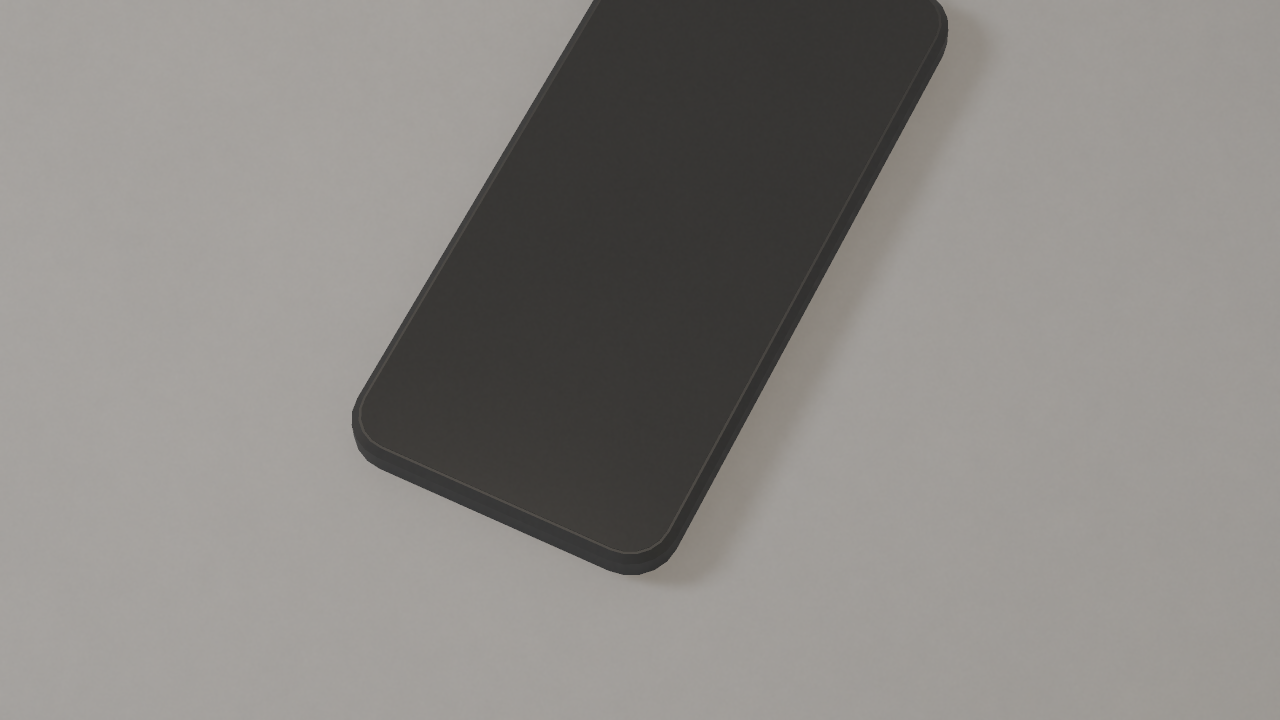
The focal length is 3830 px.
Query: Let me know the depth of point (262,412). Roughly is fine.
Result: 767 millimetres
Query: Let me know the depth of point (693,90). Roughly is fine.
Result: 790 millimetres
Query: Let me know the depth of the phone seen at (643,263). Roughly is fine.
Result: 772 millimetres
